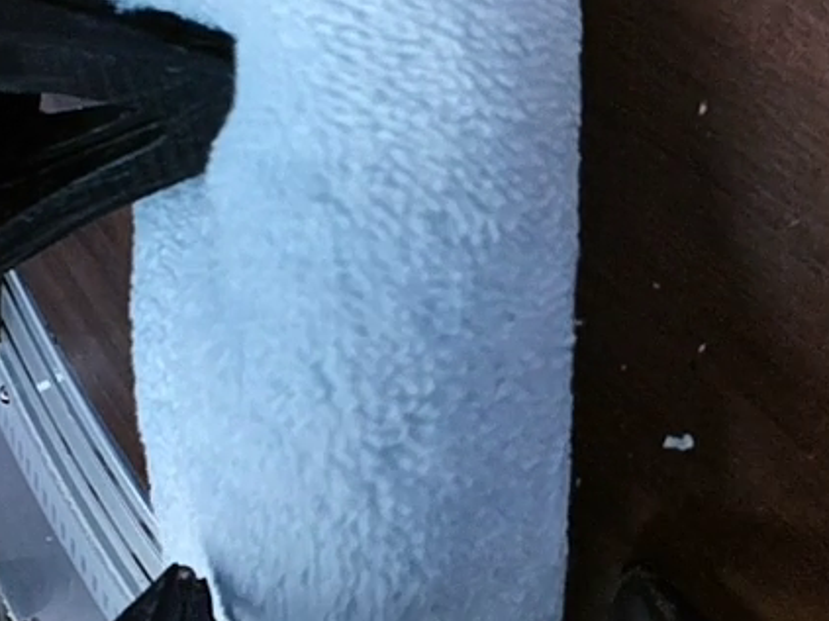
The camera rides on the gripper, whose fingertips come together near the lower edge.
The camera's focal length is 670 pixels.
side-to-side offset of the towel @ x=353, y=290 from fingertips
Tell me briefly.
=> It's 0.7 cm to the left.
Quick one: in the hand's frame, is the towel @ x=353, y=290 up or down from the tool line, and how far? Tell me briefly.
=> Just 5.2 cm up.
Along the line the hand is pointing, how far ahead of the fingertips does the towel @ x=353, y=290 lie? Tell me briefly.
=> 0.5 cm or so.
